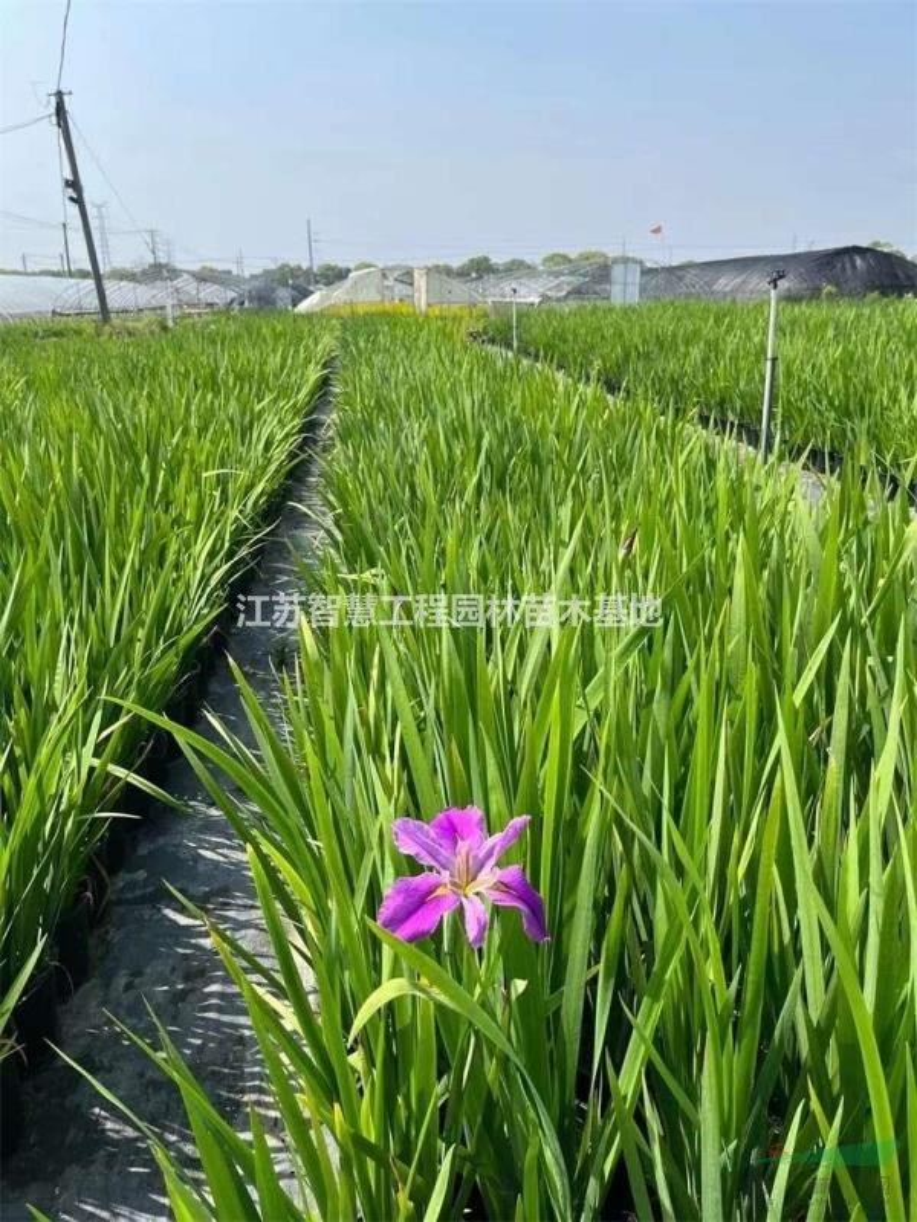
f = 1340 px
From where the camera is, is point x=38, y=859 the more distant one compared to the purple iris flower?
Yes.
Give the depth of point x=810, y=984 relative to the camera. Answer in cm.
109.5 centimeters.
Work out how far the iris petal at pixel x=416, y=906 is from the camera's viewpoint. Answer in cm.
102.5 centimeters.
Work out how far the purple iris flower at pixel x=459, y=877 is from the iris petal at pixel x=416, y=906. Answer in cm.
4.1 centimeters.
